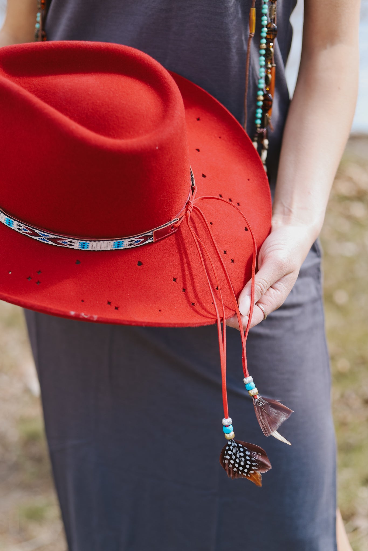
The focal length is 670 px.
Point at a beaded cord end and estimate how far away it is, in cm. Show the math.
Pixel: (268, 412)
Endpoints: (246, 377), (289, 445)
Apparent size = √((289 - 246)² + (445 - 377)²) = 80 px
True size ≈ 7.6 cm
Distance = focal length × true size / apparent size = 670 × 7.6 / 80 = 63.6 cm
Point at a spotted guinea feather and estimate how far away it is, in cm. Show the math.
Pixel: (244, 461)
Endpoints: (222, 451), (266, 471)
Apparent size = √((266 - 222)² + (471 - 451)²) = 48 px
True size ≈ 4.5 cm
Distance = focal length × true size / apparent size = 670 × 4.5 / 48 = 62.8 cm
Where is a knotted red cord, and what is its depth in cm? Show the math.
Pixel: (218, 318)
Endpoints: (208, 196), (228, 416)
Apparent size = √((228 - 208)² + (416 - 196)²) = 221 px
True size ≈ 21.4 cm
Distance = focal length × true size / apparent size = 670 × 21.4 / 221 = 64.9 cm
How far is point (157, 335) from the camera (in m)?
0.802
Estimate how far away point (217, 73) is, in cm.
73.7
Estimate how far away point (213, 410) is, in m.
0.802
